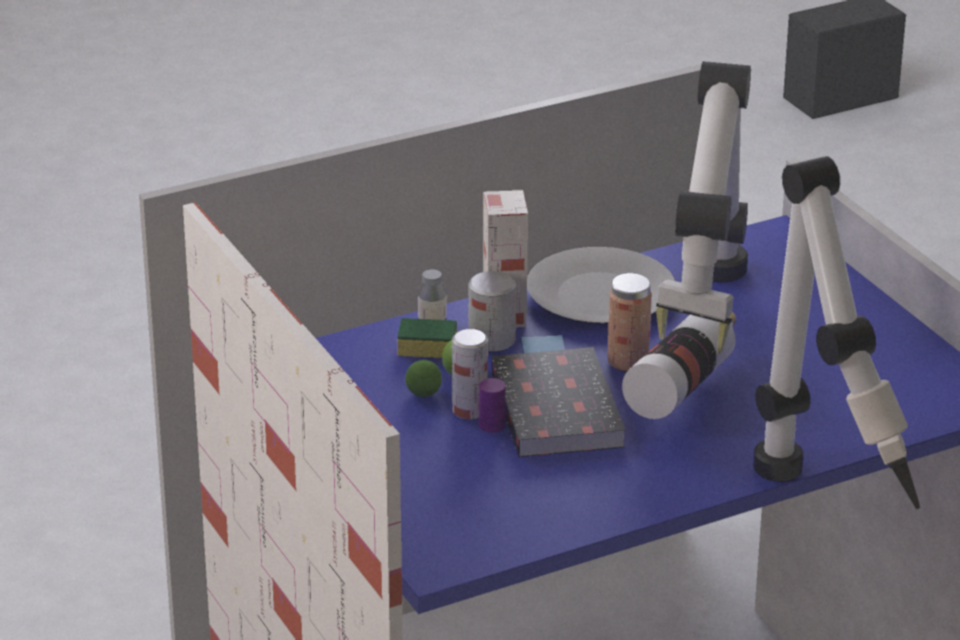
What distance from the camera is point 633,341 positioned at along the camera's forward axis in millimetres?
4098

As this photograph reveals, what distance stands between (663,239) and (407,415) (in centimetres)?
100.1

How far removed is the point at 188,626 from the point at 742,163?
2344 millimetres

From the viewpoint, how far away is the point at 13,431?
553.9cm

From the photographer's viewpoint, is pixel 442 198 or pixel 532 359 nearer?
pixel 532 359

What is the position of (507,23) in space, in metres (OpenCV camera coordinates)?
(0.075, -0.814, 7.271)

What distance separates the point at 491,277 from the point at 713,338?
0.38 m

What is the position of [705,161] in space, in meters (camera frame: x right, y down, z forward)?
(0.339, -0.238, 3.987)

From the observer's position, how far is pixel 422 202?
457.4 cm

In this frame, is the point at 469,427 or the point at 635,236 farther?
the point at 635,236

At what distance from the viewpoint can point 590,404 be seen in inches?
157.28

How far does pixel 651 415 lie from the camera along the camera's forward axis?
392.7 cm

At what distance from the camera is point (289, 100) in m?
6.86

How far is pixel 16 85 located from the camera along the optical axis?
22.753ft

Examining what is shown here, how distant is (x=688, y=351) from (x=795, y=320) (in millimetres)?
267

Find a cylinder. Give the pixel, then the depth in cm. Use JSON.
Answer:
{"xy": [492, 405], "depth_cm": 396.0}

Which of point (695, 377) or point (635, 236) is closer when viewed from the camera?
point (695, 377)

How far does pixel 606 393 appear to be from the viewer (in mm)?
4021

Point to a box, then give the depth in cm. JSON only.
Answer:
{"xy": [507, 242], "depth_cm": 416.2}
